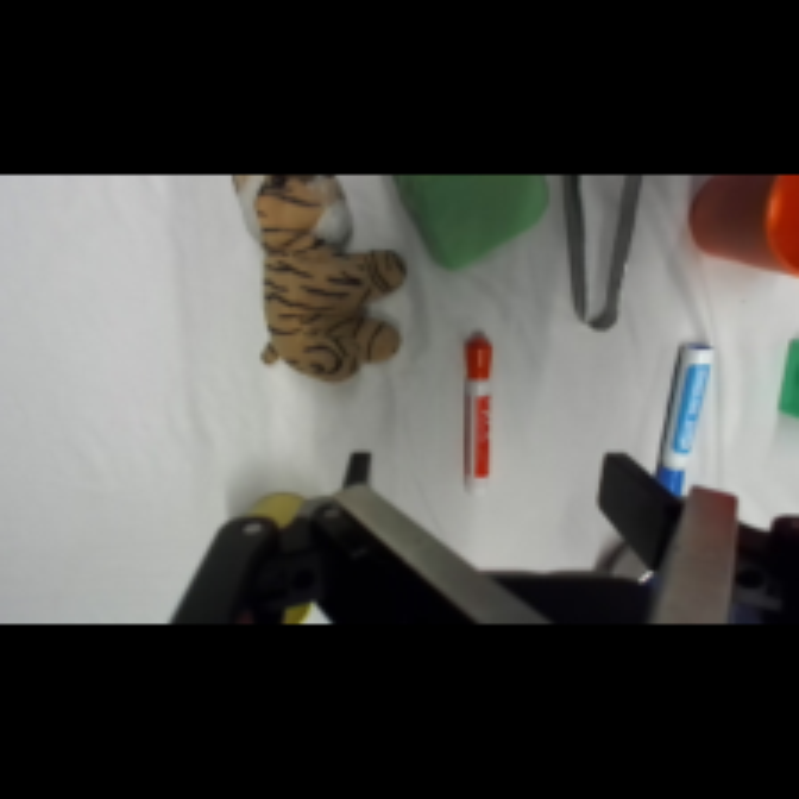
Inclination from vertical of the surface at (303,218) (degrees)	72
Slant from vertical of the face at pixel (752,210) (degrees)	8
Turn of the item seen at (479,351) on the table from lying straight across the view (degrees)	87
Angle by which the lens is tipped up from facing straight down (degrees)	18
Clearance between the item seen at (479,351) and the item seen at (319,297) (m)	0.050
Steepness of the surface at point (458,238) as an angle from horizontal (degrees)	23
